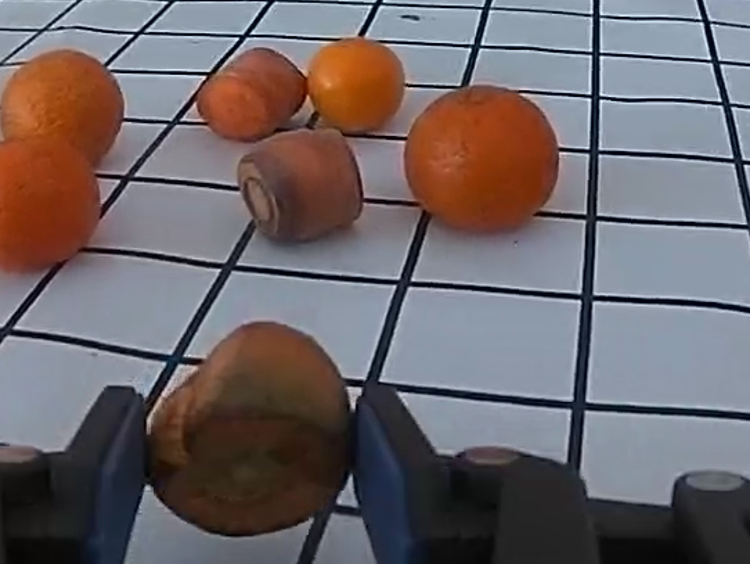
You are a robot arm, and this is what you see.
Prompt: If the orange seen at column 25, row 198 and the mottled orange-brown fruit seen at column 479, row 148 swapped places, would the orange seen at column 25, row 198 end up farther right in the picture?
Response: yes

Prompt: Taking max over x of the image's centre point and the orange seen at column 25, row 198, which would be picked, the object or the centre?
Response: the centre

